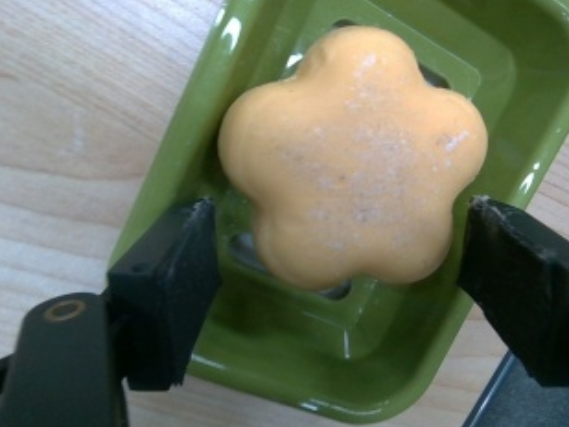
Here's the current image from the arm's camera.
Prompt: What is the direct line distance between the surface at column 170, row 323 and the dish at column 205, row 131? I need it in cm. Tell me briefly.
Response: Around 4.5 cm, point to point.

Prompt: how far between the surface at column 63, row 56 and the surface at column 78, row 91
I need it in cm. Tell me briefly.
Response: Close to 1.0 cm.

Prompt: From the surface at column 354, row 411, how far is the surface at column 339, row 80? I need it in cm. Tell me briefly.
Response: Approximately 9.3 cm.

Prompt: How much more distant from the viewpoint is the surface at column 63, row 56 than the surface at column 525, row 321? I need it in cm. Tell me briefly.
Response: 5.1 cm.

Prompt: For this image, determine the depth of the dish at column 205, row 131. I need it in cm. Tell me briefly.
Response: Roughly 9.3 cm.

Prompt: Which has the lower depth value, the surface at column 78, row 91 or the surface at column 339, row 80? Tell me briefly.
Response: Pretty sure it's the surface at column 339, row 80.

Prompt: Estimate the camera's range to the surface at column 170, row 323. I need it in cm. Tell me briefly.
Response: Roughly 6.6 cm.

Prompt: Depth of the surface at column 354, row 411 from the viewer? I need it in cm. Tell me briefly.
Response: Approximately 11.5 cm.

